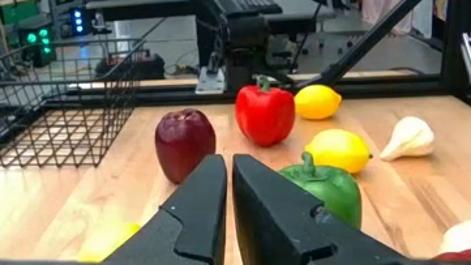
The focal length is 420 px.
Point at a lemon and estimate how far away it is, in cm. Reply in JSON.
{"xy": [338, 149], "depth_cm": 47.3}
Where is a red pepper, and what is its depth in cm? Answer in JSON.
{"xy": [266, 116], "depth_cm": 54.7}
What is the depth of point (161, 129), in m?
0.476
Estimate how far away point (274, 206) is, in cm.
7.6
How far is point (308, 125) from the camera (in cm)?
63.5
